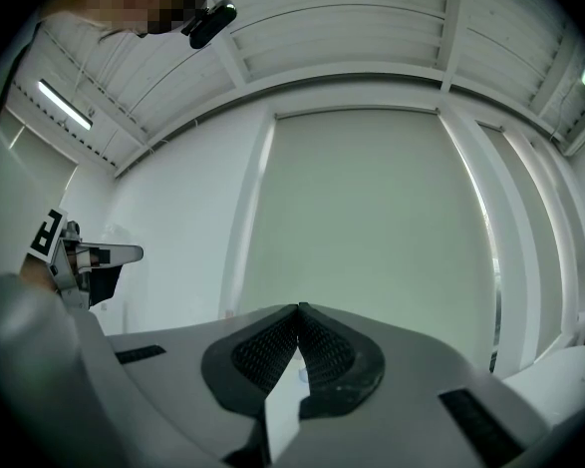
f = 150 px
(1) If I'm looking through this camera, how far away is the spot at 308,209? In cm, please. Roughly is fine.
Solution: 80 cm from the camera.
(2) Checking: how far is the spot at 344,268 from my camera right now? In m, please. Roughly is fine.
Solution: 0.66 m or so.
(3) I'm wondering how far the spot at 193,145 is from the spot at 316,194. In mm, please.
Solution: 1316 mm or so.
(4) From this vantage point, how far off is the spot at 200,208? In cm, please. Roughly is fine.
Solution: Its depth is about 82 cm.
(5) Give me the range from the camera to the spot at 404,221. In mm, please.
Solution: Roughly 645 mm.
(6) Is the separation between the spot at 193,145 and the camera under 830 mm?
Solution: No.
